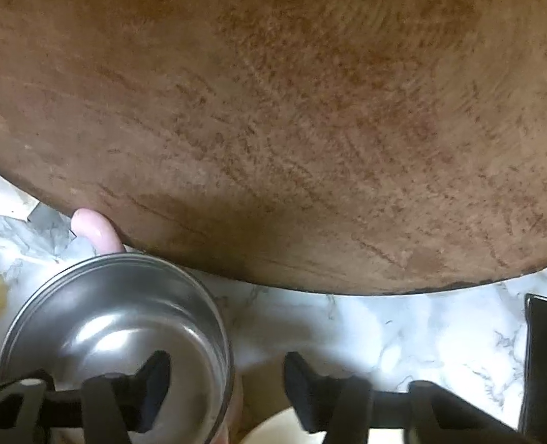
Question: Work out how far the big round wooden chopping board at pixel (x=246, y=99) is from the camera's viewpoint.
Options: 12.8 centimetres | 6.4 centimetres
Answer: 12.8 centimetres

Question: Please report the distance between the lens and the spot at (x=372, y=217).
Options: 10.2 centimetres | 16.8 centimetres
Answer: 16.8 centimetres

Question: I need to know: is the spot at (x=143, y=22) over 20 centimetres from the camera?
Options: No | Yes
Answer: No

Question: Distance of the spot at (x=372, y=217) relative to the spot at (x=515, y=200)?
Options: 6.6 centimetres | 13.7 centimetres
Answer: 6.6 centimetres

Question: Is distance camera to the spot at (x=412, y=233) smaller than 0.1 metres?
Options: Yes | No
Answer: No

